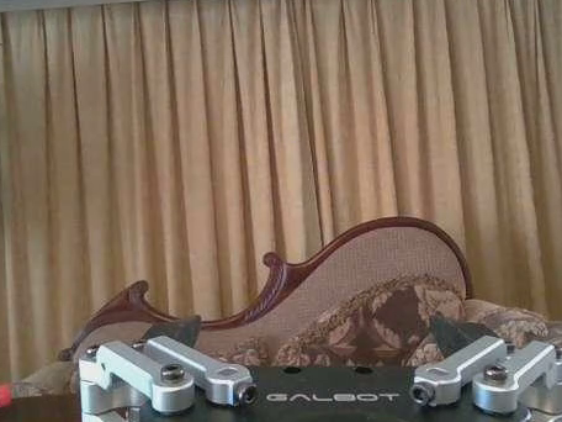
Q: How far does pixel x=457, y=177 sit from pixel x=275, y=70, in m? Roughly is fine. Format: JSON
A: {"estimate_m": 1.1}
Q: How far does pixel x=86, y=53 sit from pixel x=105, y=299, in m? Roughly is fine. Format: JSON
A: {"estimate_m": 1.3}
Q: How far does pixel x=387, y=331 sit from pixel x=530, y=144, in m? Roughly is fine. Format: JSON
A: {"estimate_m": 1.5}
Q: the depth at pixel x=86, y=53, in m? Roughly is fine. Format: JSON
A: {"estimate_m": 2.6}
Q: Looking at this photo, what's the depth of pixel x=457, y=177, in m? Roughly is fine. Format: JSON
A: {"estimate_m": 2.5}
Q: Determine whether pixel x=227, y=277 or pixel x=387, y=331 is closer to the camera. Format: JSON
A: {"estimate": "pixel x=387, y=331"}
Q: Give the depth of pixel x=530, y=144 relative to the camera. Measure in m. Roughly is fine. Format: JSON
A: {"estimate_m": 2.5}
